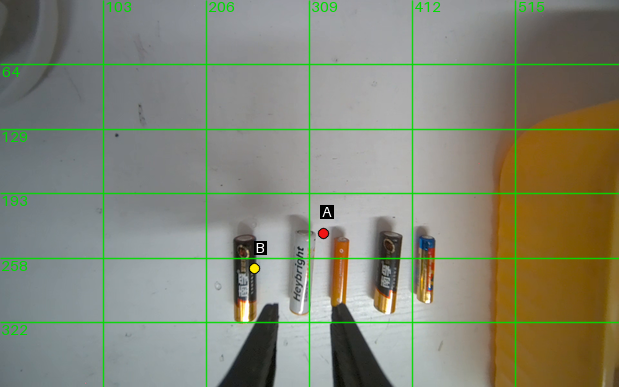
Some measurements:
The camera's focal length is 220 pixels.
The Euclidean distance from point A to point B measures 1.9 inches.
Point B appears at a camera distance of 5.3 inches.
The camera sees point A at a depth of 5.8 inches.
